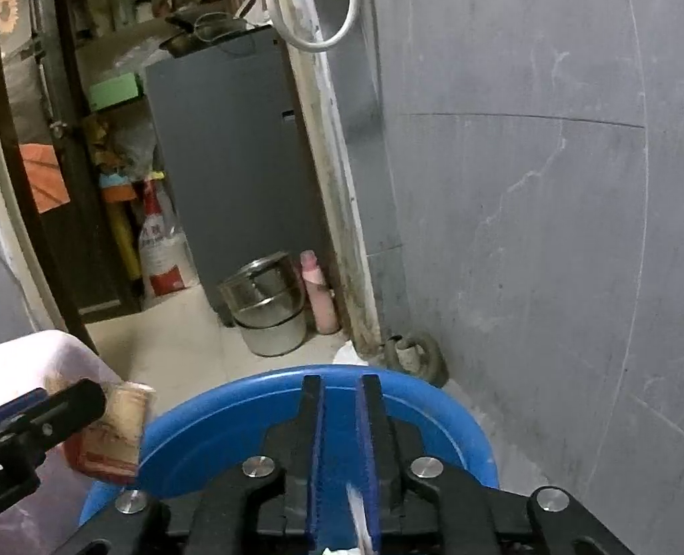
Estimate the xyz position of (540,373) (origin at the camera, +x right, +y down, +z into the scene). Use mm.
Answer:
(297, 143, 552)

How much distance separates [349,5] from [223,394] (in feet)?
2.21

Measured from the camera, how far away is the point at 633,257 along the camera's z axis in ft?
1.12

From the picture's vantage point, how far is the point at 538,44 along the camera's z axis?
1.180 ft

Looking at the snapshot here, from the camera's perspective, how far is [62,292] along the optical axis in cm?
80.8

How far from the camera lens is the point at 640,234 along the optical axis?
12.73 inches

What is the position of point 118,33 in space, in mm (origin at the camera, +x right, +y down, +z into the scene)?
(-1060, -1170, 1489)

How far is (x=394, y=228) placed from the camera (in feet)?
2.97

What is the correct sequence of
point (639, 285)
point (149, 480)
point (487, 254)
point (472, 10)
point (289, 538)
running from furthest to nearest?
1. point (487, 254)
2. point (472, 10)
3. point (639, 285)
4. point (149, 480)
5. point (289, 538)

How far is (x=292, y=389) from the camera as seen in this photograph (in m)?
0.33

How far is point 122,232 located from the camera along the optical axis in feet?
5.01

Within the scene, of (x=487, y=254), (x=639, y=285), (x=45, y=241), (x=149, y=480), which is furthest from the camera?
(x=45, y=241)

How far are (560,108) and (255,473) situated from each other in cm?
45.0

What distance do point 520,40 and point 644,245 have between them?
10.39 inches

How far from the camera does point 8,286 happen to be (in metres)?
0.66

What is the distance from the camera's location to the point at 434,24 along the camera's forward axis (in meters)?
0.52

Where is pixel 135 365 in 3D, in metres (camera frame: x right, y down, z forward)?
(-0.666, 0.284, 1.188)

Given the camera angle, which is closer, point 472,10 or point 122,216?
point 472,10

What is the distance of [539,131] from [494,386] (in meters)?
0.47

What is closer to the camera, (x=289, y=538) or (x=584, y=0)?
(x=289, y=538)

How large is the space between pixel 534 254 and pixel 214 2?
77.08 inches

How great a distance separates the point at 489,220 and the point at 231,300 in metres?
0.69

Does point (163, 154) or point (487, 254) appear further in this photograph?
point (163, 154)
